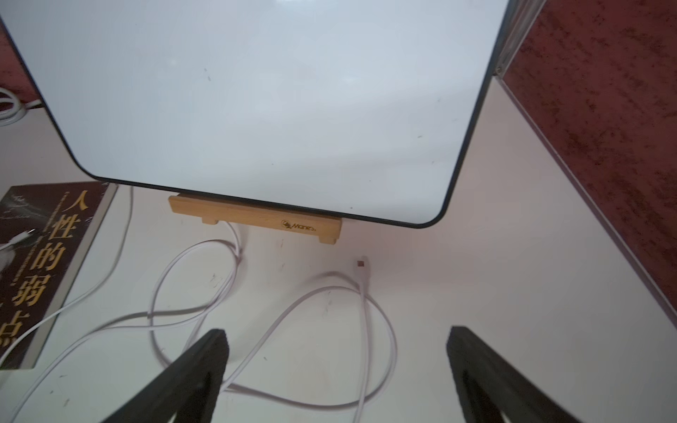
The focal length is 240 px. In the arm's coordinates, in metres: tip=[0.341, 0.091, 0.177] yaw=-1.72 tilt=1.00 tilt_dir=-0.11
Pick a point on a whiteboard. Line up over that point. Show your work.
Whiteboard: pixel (256, 92)
Spot straight below the gripper: (346, 353)
Error right in the picture: about -0.069 m
Error up in the picture: about 0.178 m
Picture right, in the arm's axes = (cos(yaw), sin(yaw)) = (cos(-1.72), sin(-1.72)) = (-0.149, -0.989)
Picture up, in the arm's axes = (-sin(yaw), cos(yaw)) = (0.989, -0.149)
Move = error right * picture right + error up * picture up = -0.069 * (-0.149, -0.989) + 0.178 * (0.989, -0.149) = (0.186, 0.042) m
New position = tip + move = (0.341, 0.091) + (0.186, 0.042) = (0.527, 0.133) m
Distance to move = sqrt(0.186^2 + 0.042^2) = 0.191 m
Lined up to begin with (within 0.02 m)? 0.191 >= 0.02, so no
